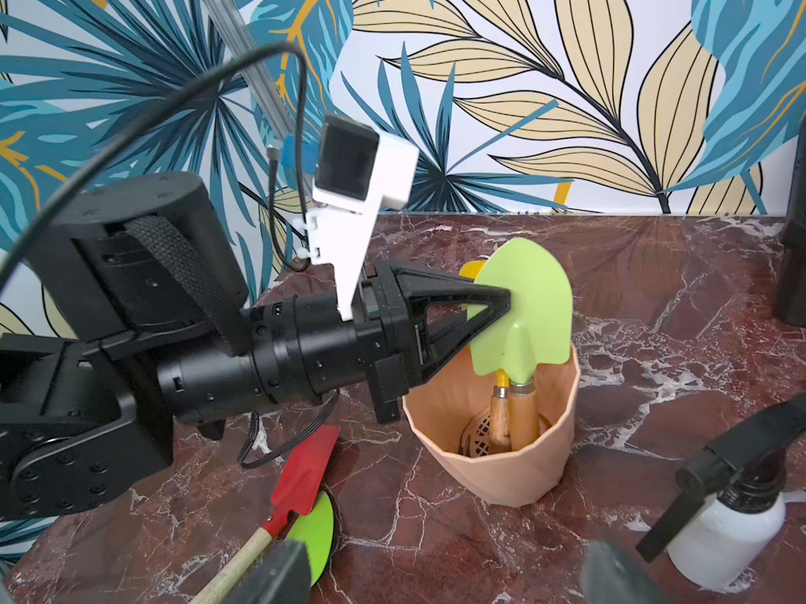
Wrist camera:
To move the green spade toward the frame edge it is already nearest, should the wrist yaw left or right?
=> left
To turn away from the green spade, should the wrist camera pan left or right?
=> left
From the camera's view, which way should the gripper move to get away from the white spray bottle at (724, 532): right or left?
=> left
